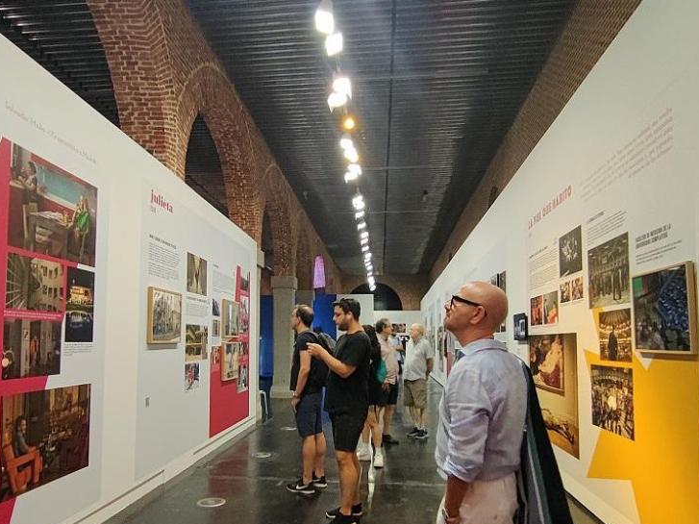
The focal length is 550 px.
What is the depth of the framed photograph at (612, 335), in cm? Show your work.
Opposite edges: (613, 309), (616, 361)
True size ≈ 32.9 cm
Size in pixels = √((616 − 613)² + (361 − 309)²) = 52 px
Distance = focal length × true size ÷ size in pixels = 550 × 32.9 ÷ 52 = 348.0 cm
